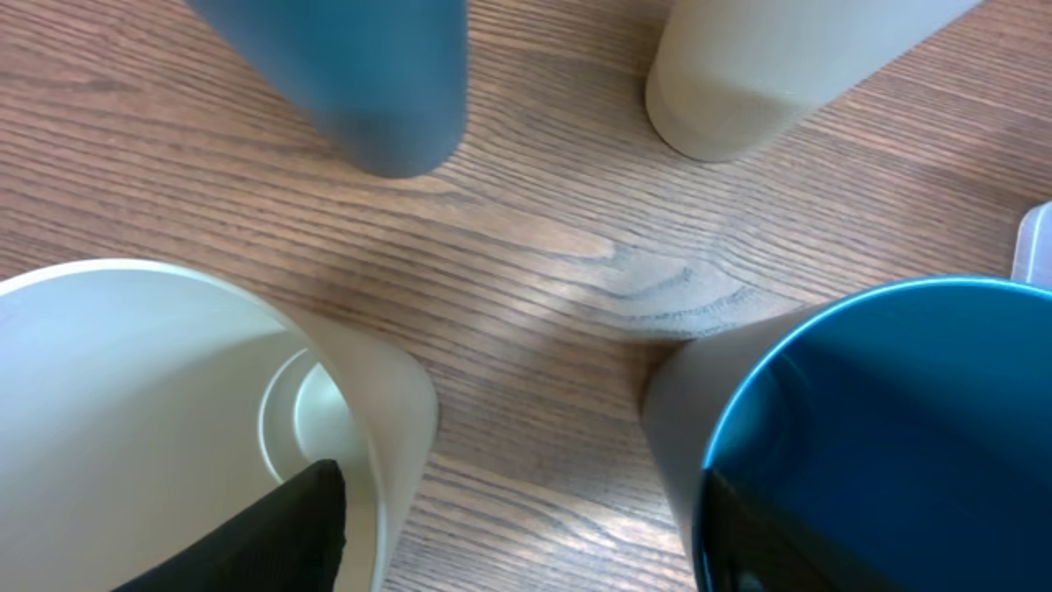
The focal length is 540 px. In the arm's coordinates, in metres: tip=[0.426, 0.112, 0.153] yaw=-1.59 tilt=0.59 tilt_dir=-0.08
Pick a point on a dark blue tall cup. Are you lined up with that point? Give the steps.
Dark blue tall cup: pixel (776, 418)
Where the gripper would land: (512, 413)
Offset right in the picture ~ 0.112 m
Offset up in the picture ~ 0.001 m
Picture right, in the arm's axes = (cos(yaw), sin(yaw)) = (cos(-1.59), sin(-1.59)) = (-0.019, -1.000)
Picture up, in the arm's axes = (-sin(yaw), cos(yaw)) = (1.000, -0.019)
Move = offset right * picture right + offset up * picture up = 0.112 * (-0.019, -1.000) + 0.001 * (1.000, -0.019) = (-0.001, -0.112) m
Target = tip + move = (0.426, 0.112) + (-0.001, -0.112) = (0.425, 0.000) m
Distance to move = sqrt((-0.001)**2 + (-0.112)**2) = 0.112 m
Lined up (within 0.02 m)? 0.112 >= 0.02, so no
